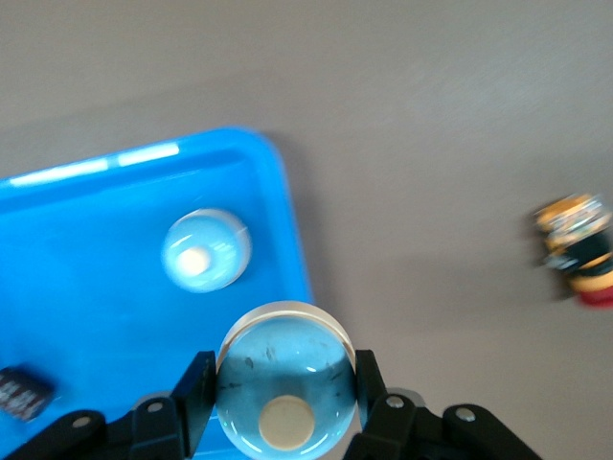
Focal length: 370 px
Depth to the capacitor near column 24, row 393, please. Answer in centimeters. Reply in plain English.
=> In this image, the depth of the capacitor near column 24, row 393 is roughly 31.8 cm.
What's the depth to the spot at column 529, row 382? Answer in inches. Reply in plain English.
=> The spot at column 529, row 382 lies at roughly 12.0 in from the camera.
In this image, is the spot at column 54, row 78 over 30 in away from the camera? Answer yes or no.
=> No.
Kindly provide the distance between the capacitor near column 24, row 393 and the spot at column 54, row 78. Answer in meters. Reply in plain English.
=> Measured point to point, the capacitor near column 24, row 393 and the spot at column 54, row 78 are 0.266 m apart.
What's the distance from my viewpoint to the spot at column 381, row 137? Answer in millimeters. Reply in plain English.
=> Measured from the camera, the spot at column 381, row 137 is 276 mm away.
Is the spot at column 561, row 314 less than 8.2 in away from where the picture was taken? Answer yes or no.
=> No.
